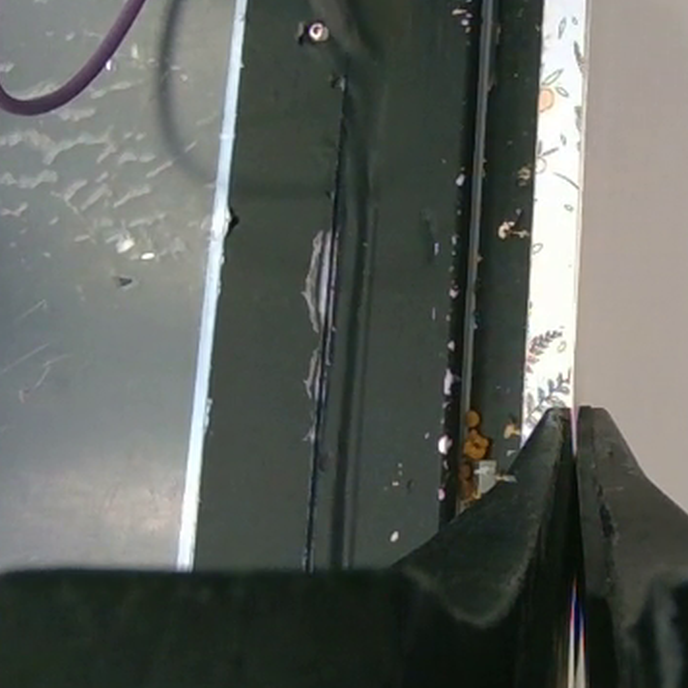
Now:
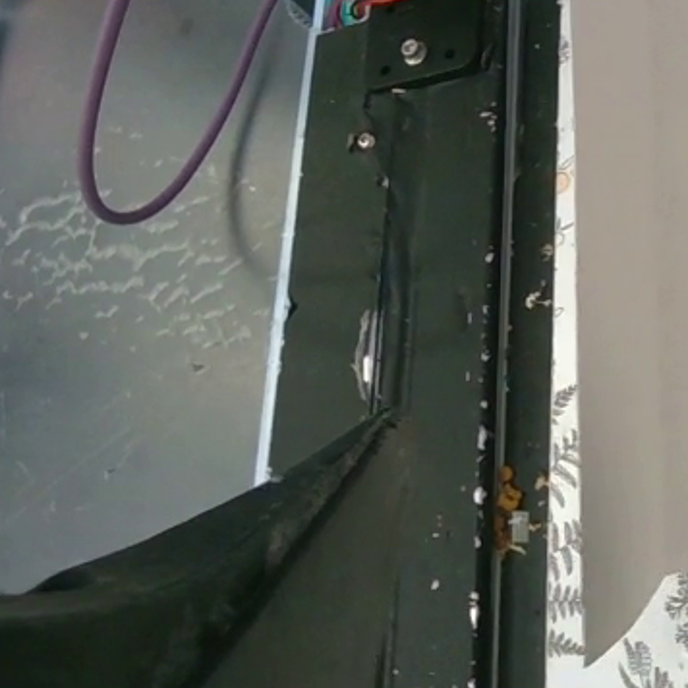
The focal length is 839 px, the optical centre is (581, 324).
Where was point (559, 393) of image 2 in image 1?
[535, 339]
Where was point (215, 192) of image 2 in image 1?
[140, 78]
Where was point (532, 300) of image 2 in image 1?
[505, 229]
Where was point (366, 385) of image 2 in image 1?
[318, 316]
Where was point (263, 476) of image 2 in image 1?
[203, 408]
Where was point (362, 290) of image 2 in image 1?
[314, 208]
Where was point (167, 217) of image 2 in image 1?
[82, 103]
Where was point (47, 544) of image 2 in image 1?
out of view
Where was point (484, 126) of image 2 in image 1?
[456, 26]
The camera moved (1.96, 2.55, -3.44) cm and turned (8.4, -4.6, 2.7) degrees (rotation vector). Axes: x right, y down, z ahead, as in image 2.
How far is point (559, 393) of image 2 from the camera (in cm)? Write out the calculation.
In image 1: (535, 339)
Lens distortion: small
Without the rotation = (535, 339) rotated by (-8.4, 4.6, -2.7) degrees = (606, 464)
Parallax in y = 464 − 393 = 71 px
Pixels from centre = 464 − 324 = 140 px
Depth = (focal length × move down − pixels from centre × move ahead) ÷ parallax = (839 × 2.55 − 140 × (-3.44)) ÷ 71 = (2139.45 − (-481.6)) ÷ 71 = 2621.05 ÷ 71 = 36.9 cm
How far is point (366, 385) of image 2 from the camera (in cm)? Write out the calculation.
In image 1: (318, 316)
Lens distortion: small
Without the rotation = (318, 316) rotated by (-8.4, 4.6, -2.7) degrees = (391, 449)
Parallax in y = 449 − 385 = 64 px
Pixels from centre = 449 − 324 = 125 px
Depth = (focal length × move down − pixels from centre × move ahead) ÷ parallax = (839 × 2.55 − 125 × (-3.44)) ÷ 64 = (2139.45 − (-430)) ÷ 64 = 2569.45 ÷ 64 = 40.1 cm
